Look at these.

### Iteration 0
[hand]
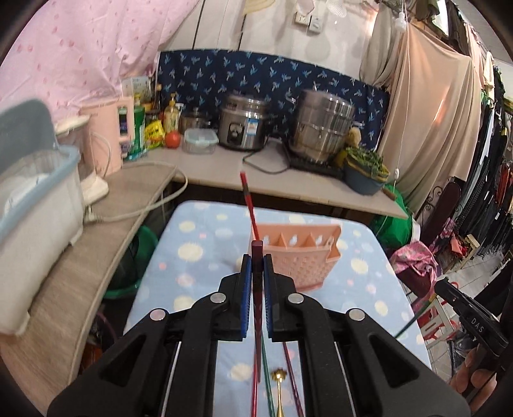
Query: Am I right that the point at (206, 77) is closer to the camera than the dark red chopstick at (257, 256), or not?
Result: Nope.

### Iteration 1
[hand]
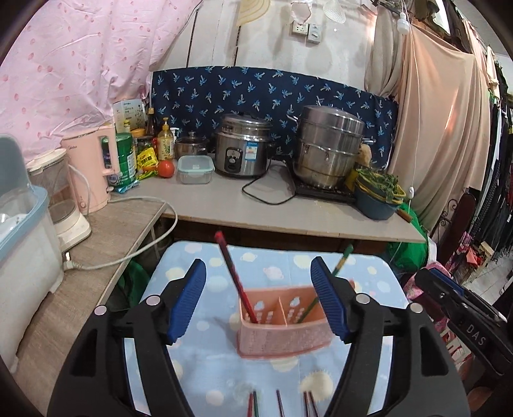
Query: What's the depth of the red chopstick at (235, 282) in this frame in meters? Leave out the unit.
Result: 0.236
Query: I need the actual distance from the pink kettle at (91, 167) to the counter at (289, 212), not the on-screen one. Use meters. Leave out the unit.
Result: 0.660
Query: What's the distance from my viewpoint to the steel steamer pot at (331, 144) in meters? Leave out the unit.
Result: 0.680
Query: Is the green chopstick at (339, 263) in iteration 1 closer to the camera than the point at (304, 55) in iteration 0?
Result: Yep.

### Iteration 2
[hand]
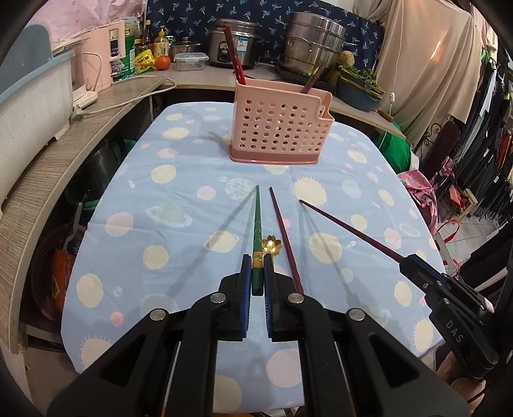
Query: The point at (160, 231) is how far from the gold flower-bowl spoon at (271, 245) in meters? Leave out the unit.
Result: 0.151
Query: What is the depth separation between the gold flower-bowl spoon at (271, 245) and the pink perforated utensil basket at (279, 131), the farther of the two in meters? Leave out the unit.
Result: 0.074
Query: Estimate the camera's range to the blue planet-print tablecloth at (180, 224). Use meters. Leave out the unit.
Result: 0.256
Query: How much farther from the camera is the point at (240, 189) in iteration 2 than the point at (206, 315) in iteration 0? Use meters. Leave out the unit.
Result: 0.254
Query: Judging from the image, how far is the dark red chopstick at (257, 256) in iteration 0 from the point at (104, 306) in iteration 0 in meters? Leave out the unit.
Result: 0.634
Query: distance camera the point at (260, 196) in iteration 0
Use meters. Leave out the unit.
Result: 0.717
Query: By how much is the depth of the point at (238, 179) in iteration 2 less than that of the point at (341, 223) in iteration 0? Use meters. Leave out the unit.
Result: 0.327
